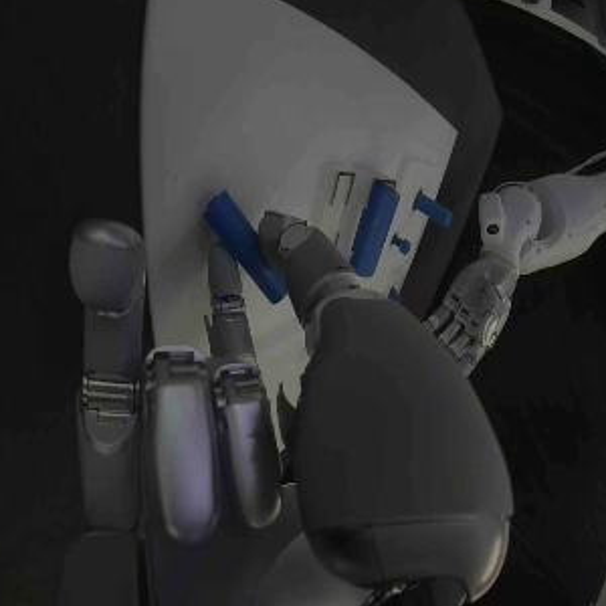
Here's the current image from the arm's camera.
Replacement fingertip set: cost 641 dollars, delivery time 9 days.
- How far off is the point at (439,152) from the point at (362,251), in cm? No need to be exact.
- 20 centimeters.
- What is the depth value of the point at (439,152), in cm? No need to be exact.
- 30 centimeters.
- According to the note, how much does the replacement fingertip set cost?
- 641 dollars
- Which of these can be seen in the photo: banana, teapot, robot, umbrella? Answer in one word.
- Robot
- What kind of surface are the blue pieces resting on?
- A white or pale grey tabletop
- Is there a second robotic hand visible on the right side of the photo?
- Yes, a second robotic hand is visible on the right.
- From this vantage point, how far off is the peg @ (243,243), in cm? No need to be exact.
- 13 centimeters.
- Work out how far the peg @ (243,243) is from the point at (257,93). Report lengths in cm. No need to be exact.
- 6 centimeters.
